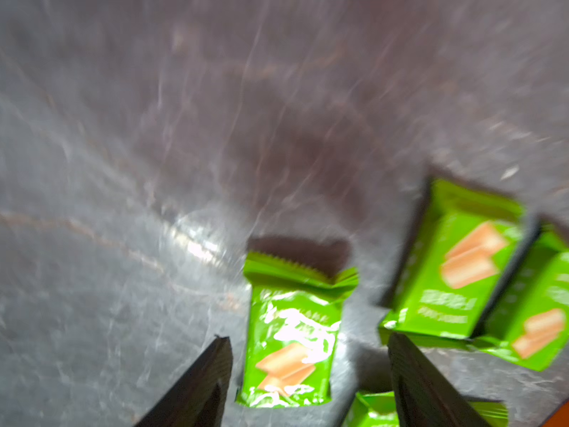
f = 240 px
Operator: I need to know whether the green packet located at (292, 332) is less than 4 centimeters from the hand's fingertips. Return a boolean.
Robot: True
